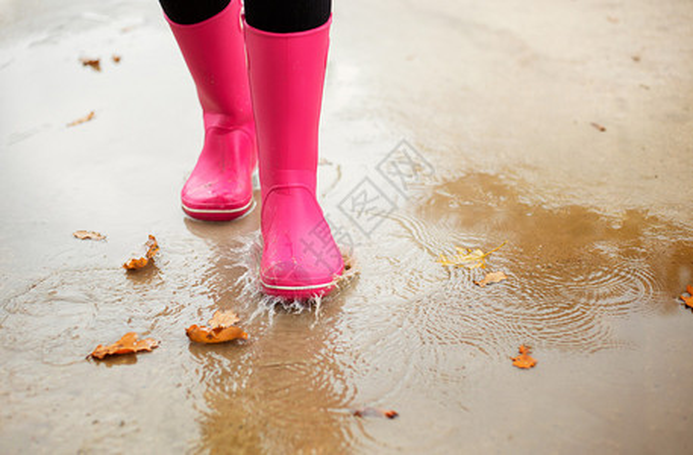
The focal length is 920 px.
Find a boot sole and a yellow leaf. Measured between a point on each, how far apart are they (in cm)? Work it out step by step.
Boot sole: at (299, 290), depth ≈ 124.3 cm
Yellow leaf: at (467, 258), depth ≈ 134.9 cm
Difference across the image ≈ 24.4 cm
Depth difference = 134.9 - 124.3 = 10.6 cm
Total distance = sqrt(difference across the image^2 + depth difference^2) = sqrt(24.4^2 + 10.6^2) = 26.6 cm
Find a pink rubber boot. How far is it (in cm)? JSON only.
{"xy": [291, 161], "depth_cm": 124.5}
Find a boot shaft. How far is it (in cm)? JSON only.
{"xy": [287, 102], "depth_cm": 120.2}
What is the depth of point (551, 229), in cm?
141.1
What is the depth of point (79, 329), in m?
1.20
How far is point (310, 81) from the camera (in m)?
1.20
